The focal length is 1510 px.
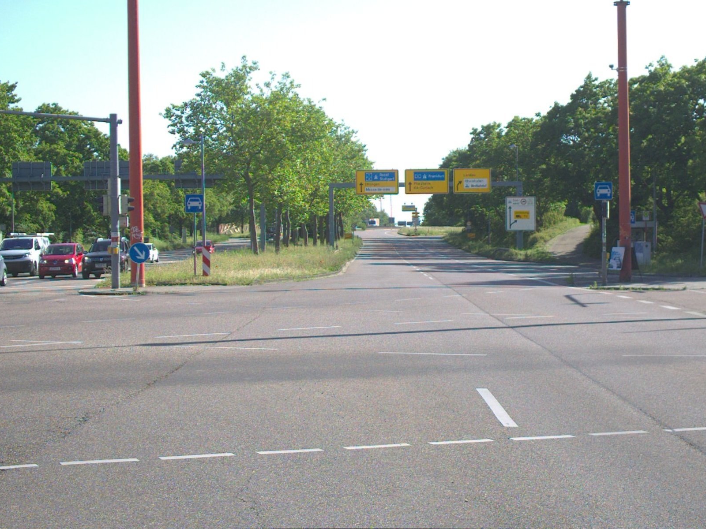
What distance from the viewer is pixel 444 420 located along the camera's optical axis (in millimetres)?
12995

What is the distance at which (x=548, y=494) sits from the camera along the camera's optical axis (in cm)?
938

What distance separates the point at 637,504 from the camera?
29.8 ft

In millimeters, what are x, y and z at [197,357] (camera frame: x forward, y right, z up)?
(19696, -2033, -1200)

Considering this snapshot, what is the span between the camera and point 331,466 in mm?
10530

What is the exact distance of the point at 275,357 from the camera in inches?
771

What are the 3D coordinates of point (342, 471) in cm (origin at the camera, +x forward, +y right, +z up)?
(1030, -7, -140)

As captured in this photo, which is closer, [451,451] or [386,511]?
[386,511]

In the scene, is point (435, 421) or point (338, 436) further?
point (435, 421)

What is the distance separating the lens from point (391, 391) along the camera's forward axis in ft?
50.8

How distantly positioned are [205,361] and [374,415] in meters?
5.80

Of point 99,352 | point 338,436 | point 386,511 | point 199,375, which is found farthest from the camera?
point 99,352

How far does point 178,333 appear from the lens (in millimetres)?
24362

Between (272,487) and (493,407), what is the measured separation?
4.73 metres

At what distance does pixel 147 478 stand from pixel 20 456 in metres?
1.47

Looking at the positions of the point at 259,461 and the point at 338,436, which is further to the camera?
the point at 338,436

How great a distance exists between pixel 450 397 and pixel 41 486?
6099 millimetres

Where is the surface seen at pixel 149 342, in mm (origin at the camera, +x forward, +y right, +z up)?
(22135, -2975, -1137)

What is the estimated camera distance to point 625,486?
9654mm

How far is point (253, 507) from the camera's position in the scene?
29.2 feet

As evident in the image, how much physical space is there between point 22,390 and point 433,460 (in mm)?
6248

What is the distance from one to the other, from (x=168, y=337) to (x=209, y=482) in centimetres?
1354

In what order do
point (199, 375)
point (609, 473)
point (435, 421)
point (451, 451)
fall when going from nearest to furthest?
1. point (609, 473)
2. point (451, 451)
3. point (435, 421)
4. point (199, 375)
